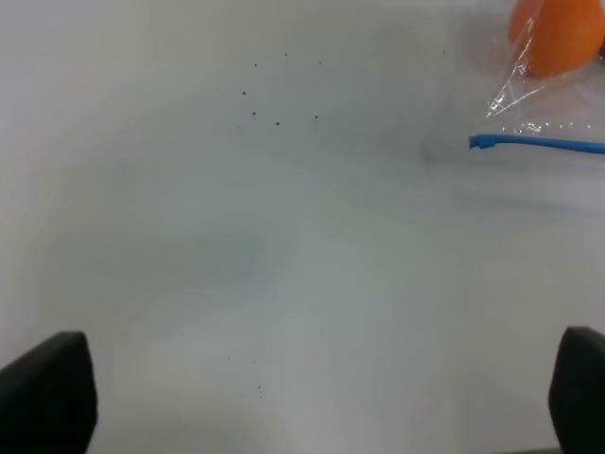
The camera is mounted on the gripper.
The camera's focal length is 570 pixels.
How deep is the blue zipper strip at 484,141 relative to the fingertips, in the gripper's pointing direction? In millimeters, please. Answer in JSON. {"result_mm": 332}
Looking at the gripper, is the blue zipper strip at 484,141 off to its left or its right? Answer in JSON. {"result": "right"}
